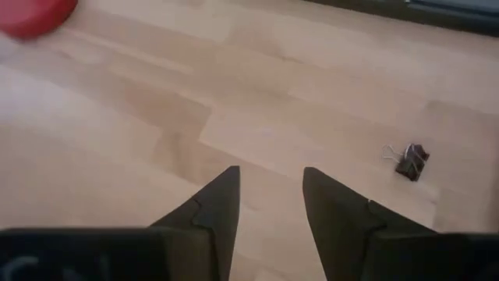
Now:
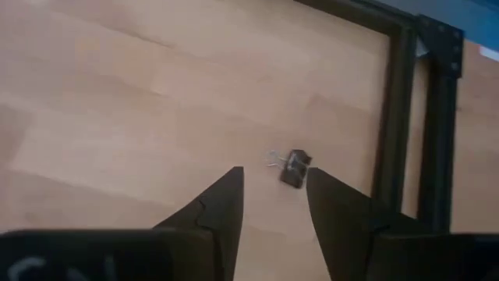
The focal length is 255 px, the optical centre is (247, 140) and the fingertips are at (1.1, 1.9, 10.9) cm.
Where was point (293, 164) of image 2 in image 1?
[409, 158]
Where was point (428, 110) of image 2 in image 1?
out of view
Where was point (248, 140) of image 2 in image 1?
[366, 136]
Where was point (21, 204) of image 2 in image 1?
[201, 164]
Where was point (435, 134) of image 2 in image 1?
out of view
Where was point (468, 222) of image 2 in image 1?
out of view
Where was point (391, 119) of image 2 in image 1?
out of view
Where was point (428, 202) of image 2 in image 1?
out of view
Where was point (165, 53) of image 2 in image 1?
[303, 68]
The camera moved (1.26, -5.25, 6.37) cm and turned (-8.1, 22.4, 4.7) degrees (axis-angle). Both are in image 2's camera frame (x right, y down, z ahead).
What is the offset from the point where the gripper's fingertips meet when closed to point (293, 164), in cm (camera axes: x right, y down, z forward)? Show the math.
Match in image 1: (409, 158)
Lens distortion: small
Without the rotation = (409, 158) rotated by (8.1, -22.4, -4.7) degrees = (292, 114)
Shift in y = 114 − 164 = -50 px
Pixels from centre = 114 − 140 = -26 px
Depth = (focal length × move down − pixels from centre × move ahead) / shift = (255 × (-5.25) − (-26) × 6.37) / (-50) = (-1338.75 − (-165.62)) / (-50) = -1173.13 / (-50) = 23.5 cm
Right of the camera = (x − centre x) × depth / focal length = (293 − 247) × 23.5 / 255 = 4.2 cm
Down from the camera = (y − centre y) × depth / focal length = (164 − 140) × 23.5 / 255 = 2.2 cm
From the fingertips = (right, down, depth) − fingertips = (4.2, 2.2, 23.5) − (1.1, 1.9, 10.9) = (3.1, 0.3, 12.6) cm
Between the fingers? no
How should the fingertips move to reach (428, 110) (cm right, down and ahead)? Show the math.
Match in image 1: out of view, so can't triangulate
Depth ≈ 27.2 cm
Right of the camera ≈ 19.5 cm
Down from the camera ≈ -3.2 cm
From the fingertips = (right, down, depth) − fingertips = (19.5, -3.2, 27.2) − (1.1, 1.9, 10.9) = (18.4, -5.1, 16.3) cm
Between the fingers? no
